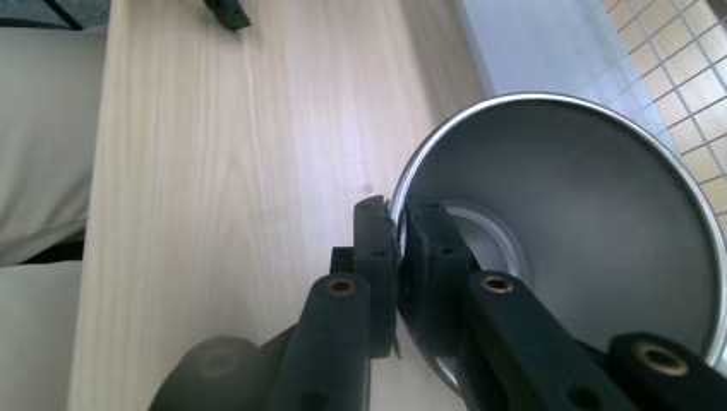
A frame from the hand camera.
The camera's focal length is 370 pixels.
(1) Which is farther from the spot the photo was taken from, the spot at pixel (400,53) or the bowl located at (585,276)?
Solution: the spot at pixel (400,53)
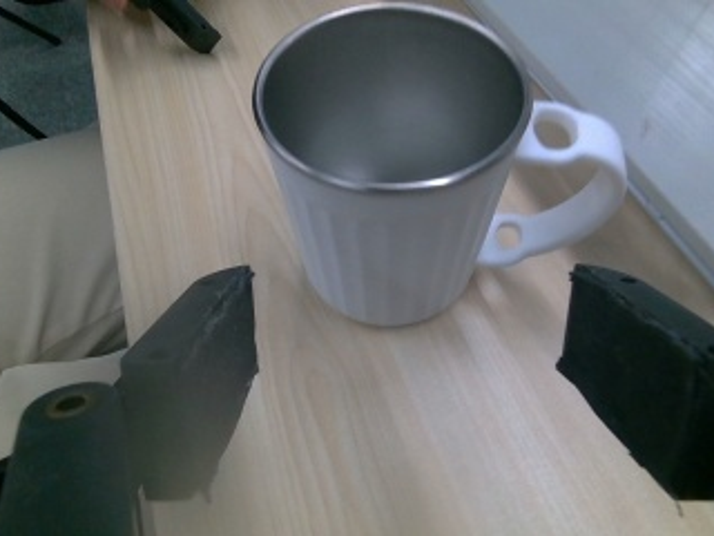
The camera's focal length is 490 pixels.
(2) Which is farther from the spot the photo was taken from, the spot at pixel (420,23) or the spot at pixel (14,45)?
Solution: the spot at pixel (14,45)
